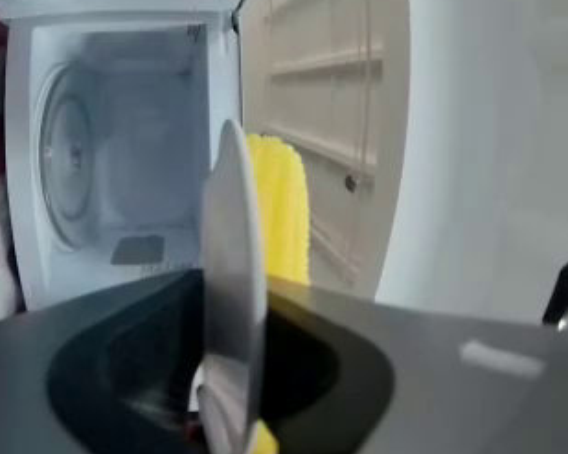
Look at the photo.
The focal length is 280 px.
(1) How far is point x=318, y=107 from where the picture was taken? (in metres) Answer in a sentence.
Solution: The z-distance from the camera to point x=318, y=107 is 3.96m.
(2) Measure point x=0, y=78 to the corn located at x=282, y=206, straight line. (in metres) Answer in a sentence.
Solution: The direct distance between point x=0, y=78 and the corn located at x=282, y=206 works out to 0.30m.
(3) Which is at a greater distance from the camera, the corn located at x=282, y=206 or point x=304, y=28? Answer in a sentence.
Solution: Between the corn located at x=282, y=206 and point x=304, y=28, the object deeper in the scene is point x=304, y=28.
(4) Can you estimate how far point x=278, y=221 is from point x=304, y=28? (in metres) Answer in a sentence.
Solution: As the crow flies, point x=304, y=28 to point x=278, y=221 is 4.47m.
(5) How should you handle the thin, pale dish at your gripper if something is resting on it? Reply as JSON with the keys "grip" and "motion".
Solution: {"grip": "hold the rim firmly without squeezing too hard", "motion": "keep it level and move slowly so nothing slides off"}
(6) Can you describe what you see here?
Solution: In a sideways view, a pale plate with a bumpy yellow item beside it is at your gripper, in front of an open white microwave with a round turntable inside.
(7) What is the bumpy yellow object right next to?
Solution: It is right next to the thin, pale plate.
